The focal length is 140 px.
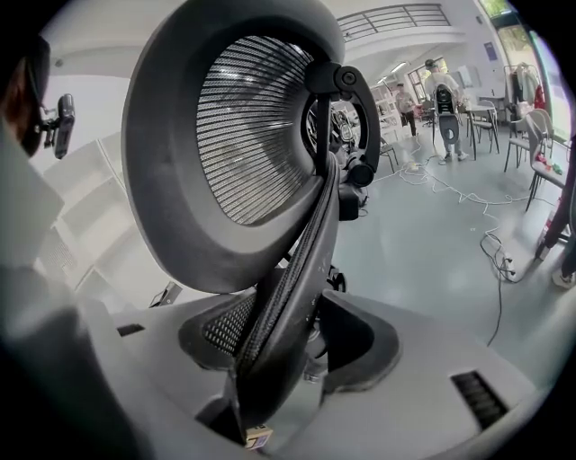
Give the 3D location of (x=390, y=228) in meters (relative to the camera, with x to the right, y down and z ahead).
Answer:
(0.986, 0.035, 1.143)

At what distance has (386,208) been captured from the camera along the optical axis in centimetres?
135.2

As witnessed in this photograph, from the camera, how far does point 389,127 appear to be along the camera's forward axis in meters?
2.69

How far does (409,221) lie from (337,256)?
79.8cm

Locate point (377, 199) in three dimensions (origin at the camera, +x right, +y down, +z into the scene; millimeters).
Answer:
(1140, -324, 1549)

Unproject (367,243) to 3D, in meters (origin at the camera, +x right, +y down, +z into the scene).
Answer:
(0.748, 0.170, 1.176)

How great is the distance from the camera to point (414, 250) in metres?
0.85

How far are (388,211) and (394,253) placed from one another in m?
0.58

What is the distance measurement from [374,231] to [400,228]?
0.24 metres

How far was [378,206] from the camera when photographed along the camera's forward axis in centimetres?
145.3

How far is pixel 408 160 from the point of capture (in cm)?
182.8

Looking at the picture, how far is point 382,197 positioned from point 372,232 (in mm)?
639

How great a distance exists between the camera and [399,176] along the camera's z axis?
164.9cm

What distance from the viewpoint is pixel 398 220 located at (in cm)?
114.9

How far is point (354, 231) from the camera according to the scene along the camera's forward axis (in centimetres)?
138.0

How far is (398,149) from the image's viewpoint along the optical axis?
2.34 metres

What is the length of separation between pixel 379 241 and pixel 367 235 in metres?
0.14
